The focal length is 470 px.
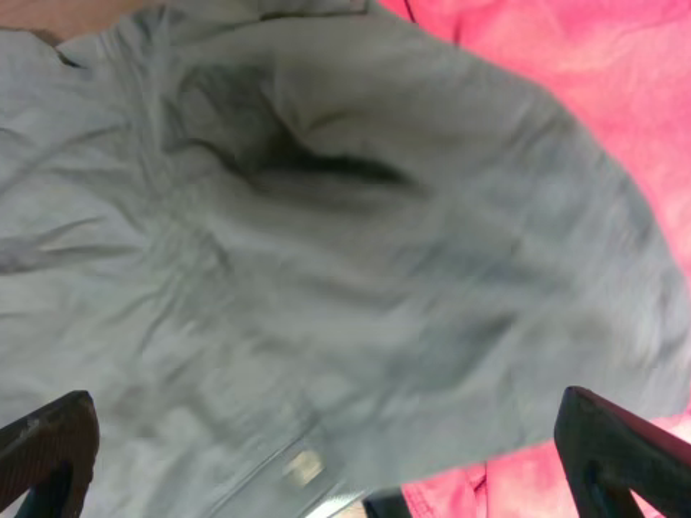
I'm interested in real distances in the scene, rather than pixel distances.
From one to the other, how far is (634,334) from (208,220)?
0.922 feet

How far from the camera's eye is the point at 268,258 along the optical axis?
0.997 ft

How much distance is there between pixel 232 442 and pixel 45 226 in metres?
0.186

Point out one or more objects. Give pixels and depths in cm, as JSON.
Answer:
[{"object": "grey cloth", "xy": [300, 259], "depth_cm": 30.5}, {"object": "red cloth", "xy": [687, 131], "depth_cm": 32.2}]

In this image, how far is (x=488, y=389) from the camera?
0.951 feet

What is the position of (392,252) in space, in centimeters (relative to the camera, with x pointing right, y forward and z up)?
(3.0, 30.5, 0.4)

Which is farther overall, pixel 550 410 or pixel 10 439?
pixel 550 410

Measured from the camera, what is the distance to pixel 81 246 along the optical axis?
0.971ft

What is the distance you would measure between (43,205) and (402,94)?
25.1cm

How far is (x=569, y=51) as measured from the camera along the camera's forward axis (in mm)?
321

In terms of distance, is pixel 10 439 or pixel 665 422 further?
pixel 665 422

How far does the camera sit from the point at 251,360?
0.294m

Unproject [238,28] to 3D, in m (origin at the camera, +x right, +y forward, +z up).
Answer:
(-0.076, 0.325, 0.164)

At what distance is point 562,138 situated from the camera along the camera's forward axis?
314mm

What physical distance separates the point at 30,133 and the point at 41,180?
35 millimetres

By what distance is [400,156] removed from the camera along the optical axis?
0.311 meters

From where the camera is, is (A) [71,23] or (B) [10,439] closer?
(B) [10,439]

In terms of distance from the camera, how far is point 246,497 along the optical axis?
0.281 meters
